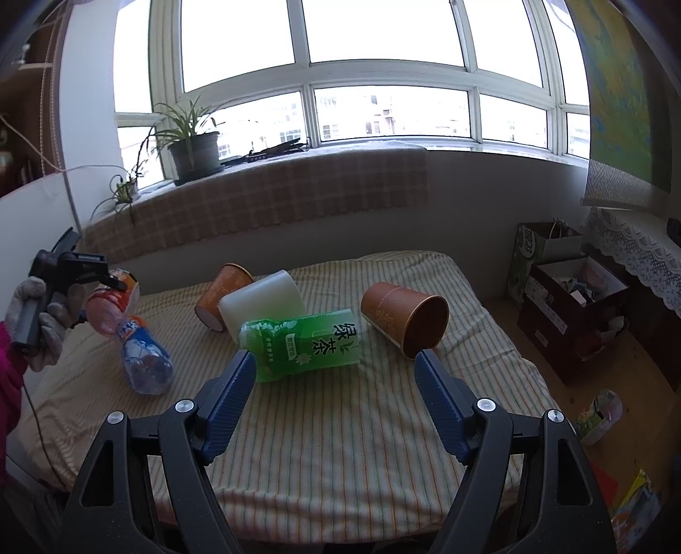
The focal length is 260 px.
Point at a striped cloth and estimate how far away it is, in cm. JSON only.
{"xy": [339, 454], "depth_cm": 18.8}
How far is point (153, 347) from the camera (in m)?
0.245
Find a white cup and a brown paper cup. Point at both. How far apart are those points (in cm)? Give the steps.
White cup: at (273, 297), depth ≈ 29.9 cm
Brown paper cup: at (403, 304), depth ≈ 25.2 cm
Difference across the image ≈ 13.9 cm
Depth difference = 29.9 - 25.2 = 4.7 cm
Distance = √(difference across the image² + depth difference²) = √(13.9² + 4.7²) = 14.7 cm
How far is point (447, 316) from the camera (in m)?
0.268
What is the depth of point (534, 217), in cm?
58.3
